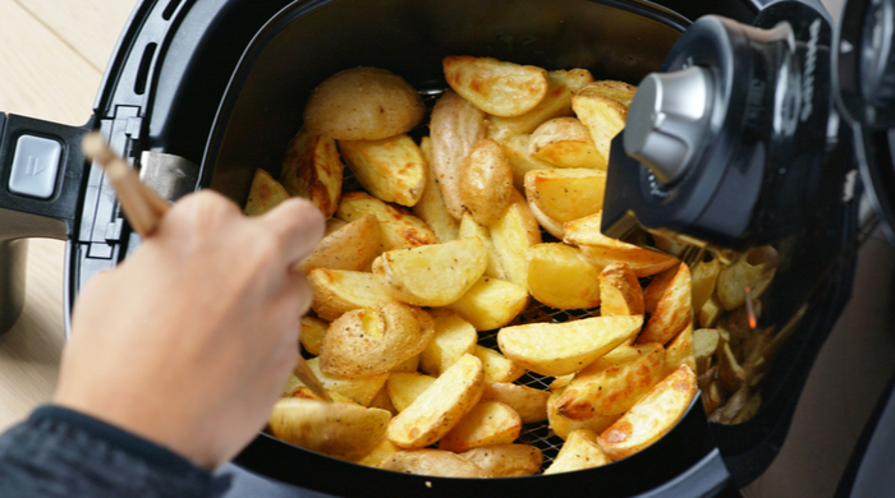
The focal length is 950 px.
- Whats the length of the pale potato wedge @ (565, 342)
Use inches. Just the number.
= 2.9
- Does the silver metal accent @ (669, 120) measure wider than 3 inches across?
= No.
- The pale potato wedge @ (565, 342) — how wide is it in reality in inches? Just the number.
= 1.0
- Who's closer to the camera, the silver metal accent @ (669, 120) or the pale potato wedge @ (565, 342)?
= silver metal accent
